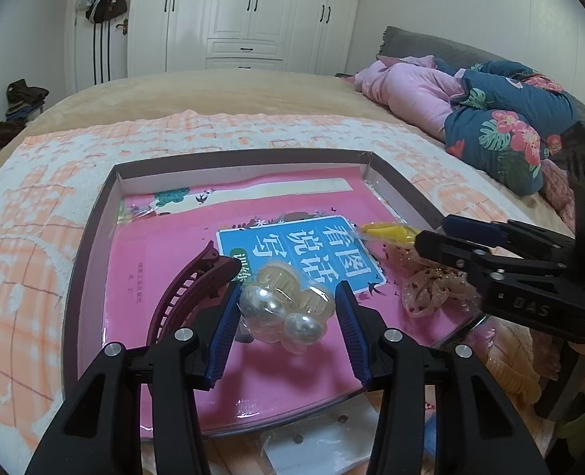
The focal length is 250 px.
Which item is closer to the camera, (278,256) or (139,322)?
(139,322)

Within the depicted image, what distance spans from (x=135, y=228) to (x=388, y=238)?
8.54 inches

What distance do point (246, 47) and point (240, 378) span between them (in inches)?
104.82

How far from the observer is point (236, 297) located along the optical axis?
0.107m

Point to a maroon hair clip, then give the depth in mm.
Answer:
(184,294), 126 mm

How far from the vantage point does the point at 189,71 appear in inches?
41.76

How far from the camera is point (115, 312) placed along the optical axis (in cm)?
12.9

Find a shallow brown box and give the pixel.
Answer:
[88,230]

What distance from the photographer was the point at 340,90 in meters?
1.010

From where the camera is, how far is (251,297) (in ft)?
0.347

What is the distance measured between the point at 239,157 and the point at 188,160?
2.10 inches

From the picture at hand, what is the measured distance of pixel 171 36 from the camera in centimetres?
150.4

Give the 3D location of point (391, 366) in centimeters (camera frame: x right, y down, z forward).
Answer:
(3.2, 4.2, 6.7)

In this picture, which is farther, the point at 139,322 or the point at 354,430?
the point at 139,322

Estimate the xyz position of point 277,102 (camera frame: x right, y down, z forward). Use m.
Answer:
(-0.039, -0.362, 0.589)

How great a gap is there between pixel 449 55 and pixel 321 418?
1.931 m

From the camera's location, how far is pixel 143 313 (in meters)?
0.135

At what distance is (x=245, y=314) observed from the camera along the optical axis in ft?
0.354

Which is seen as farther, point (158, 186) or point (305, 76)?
point (305, 76)

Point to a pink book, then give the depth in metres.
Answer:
[168,246], 0.179 metres
